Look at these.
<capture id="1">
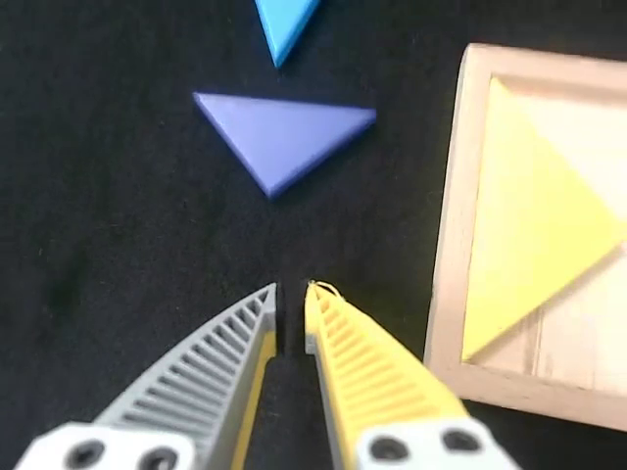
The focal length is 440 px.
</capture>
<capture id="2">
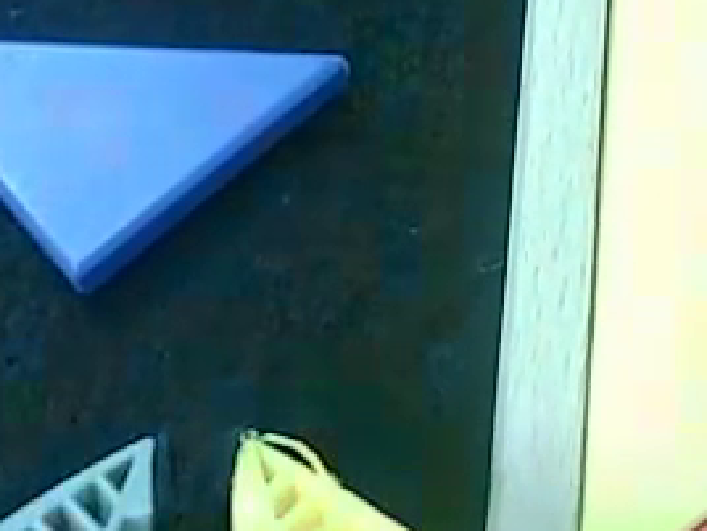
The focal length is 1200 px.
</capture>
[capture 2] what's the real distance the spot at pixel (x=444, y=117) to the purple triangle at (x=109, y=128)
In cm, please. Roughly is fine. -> The distance separating the spot at pixel (x=444, y=117) and the purple triangle at (x=109, y=128) is roughly 5 centimetres.
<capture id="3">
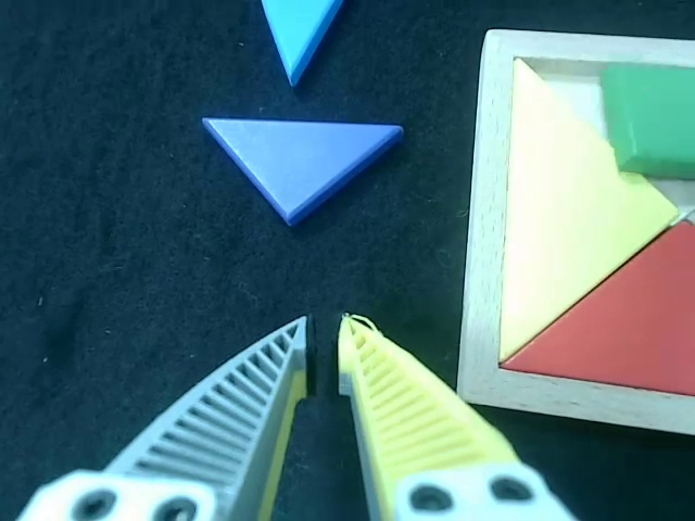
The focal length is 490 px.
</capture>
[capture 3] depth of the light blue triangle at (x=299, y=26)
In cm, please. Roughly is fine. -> The depth of the light blue triangle at (x=299, y=26) is 17 centimetres.
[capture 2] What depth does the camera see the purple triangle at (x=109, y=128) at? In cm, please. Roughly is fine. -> Seen from the camera, the purple triangle at (x=109, y=128) lies at a depth of 16 centimetres.
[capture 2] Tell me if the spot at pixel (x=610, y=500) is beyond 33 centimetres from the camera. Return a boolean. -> false
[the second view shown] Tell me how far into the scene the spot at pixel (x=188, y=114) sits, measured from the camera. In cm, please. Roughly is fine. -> Relative to the camera, the spot at pixel (x=188, y=114) sits at a depth of 16 centimetres.
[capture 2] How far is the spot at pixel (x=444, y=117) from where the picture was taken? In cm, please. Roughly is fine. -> The range from the camera to the spot at pixel (x=444, y=117) is 17 centimetres.
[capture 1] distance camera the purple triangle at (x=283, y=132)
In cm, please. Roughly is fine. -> The depth at the purple triangle at (x=283, y=132) is 15 centimetres.
